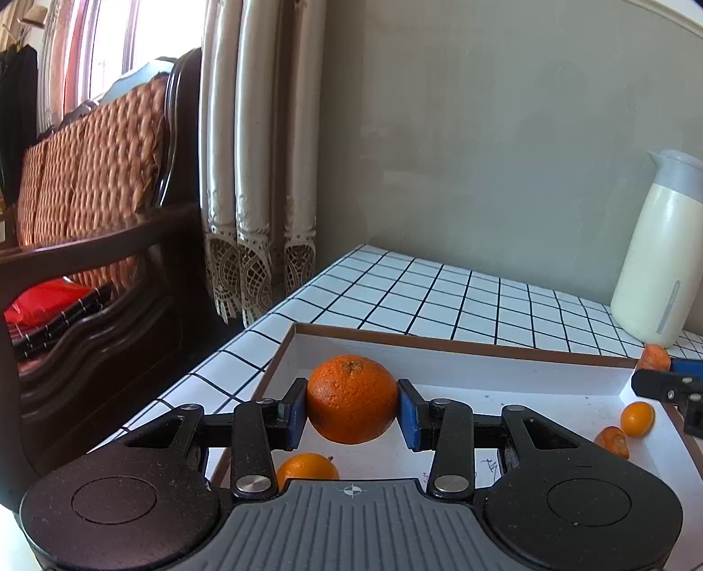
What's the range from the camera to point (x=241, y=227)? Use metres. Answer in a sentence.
Point (x=241, y=227) lies at roughly 0.520 m from the camera.

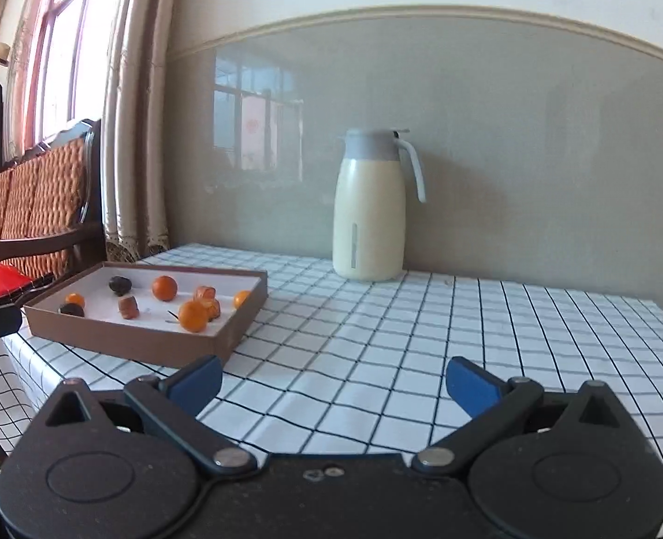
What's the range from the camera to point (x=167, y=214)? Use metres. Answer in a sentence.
Point (x=167, y=214) lies at roughly 0.934 m from the camera.

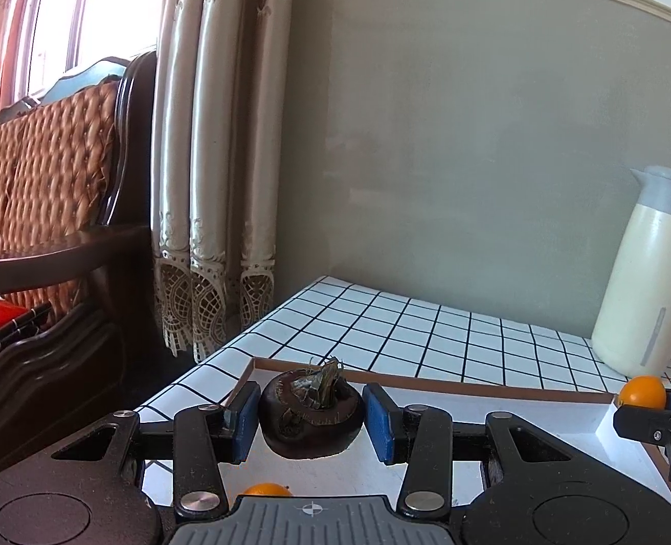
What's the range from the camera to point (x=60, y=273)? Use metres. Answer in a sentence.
Point (x=60, y=273) lies at roughly 0.443 m from the camera.

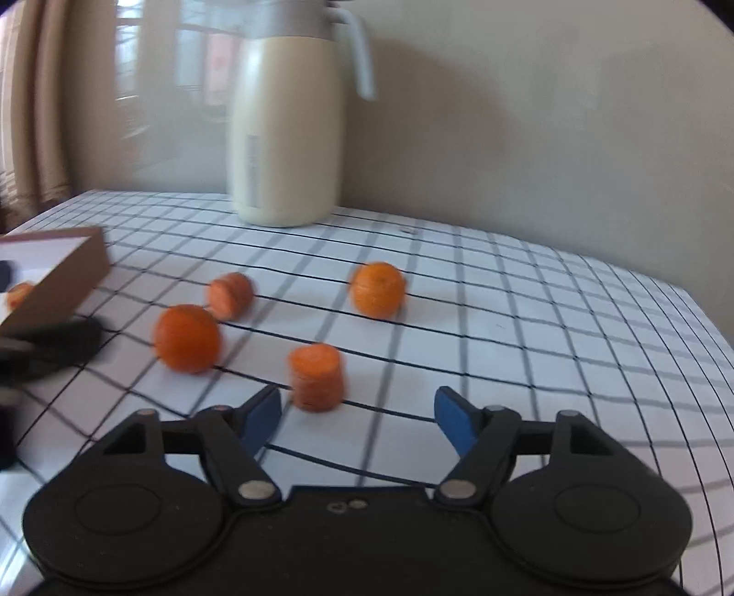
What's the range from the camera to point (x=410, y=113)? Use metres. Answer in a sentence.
Point (x=410, y=113) lies at roughly 0.386 m from the camera.

